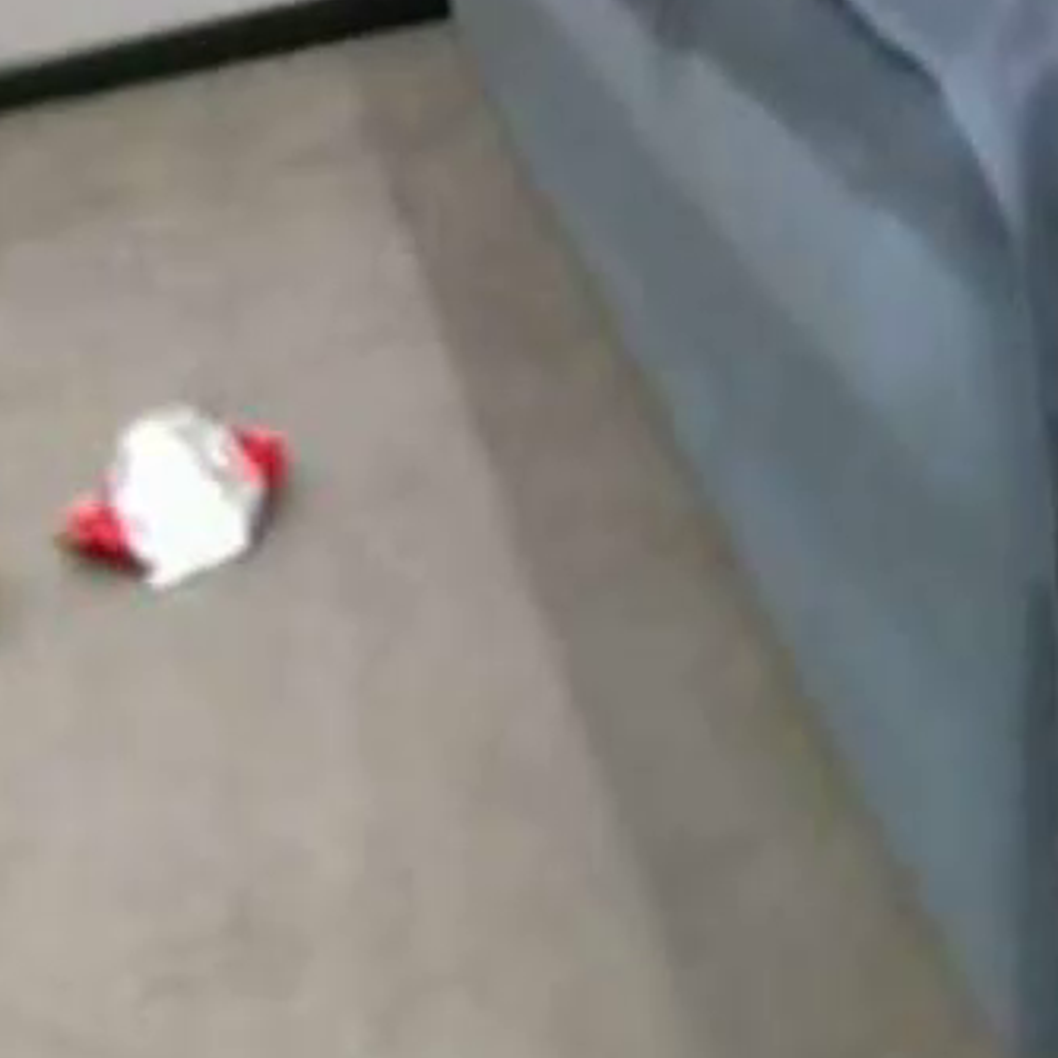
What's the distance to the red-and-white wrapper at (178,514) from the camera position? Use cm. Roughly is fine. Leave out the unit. 103
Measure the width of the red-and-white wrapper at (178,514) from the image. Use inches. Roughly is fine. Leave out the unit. 4
